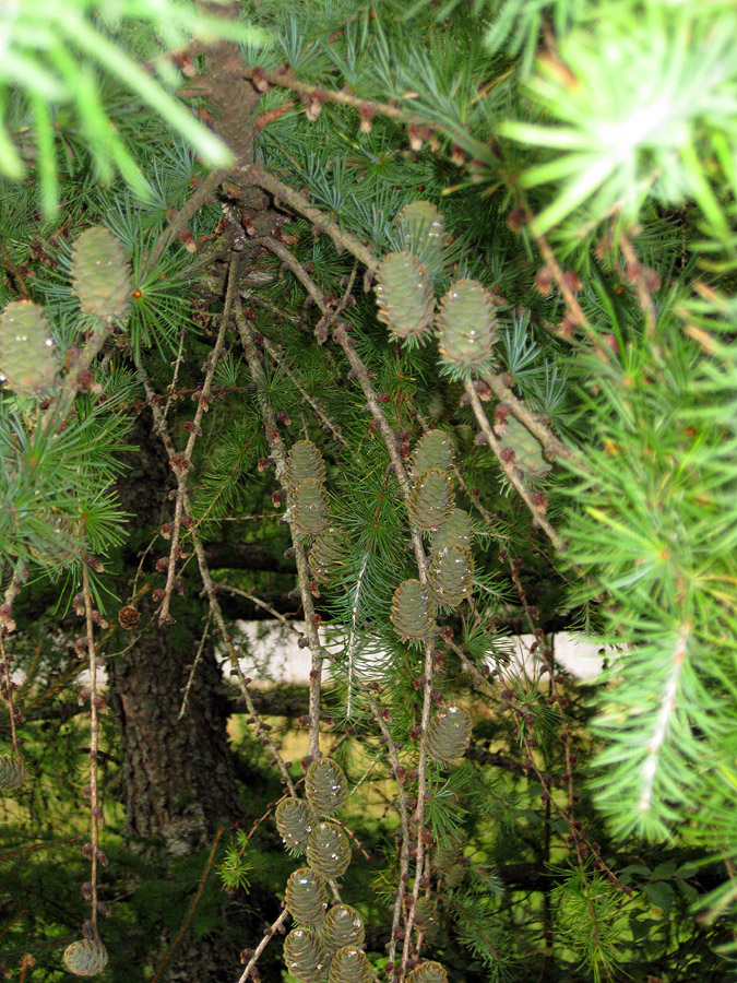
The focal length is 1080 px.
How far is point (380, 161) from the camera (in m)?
0.46
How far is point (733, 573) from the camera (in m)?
0.33
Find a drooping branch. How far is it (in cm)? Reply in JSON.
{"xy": [294, 530], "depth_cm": 50.1}
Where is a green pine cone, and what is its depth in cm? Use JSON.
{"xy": [100, 274], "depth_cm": 37.4}
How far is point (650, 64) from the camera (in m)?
0.26
